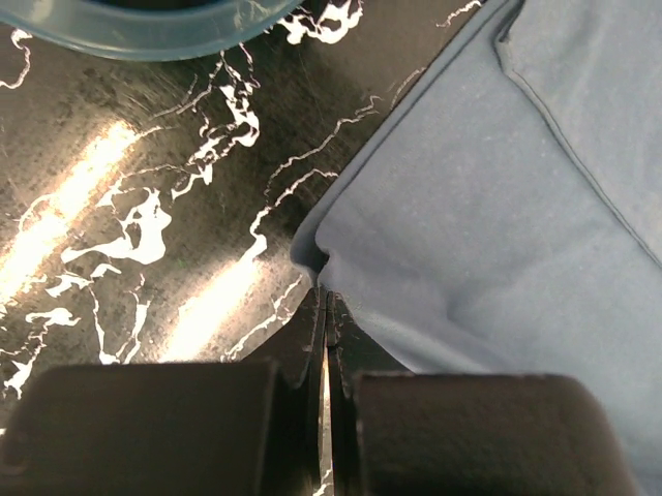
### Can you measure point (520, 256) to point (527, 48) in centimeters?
13.2

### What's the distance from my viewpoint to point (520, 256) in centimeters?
27.7

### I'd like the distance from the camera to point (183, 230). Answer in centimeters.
21.5

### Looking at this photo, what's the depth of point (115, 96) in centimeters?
19.1

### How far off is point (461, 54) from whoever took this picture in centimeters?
23.0

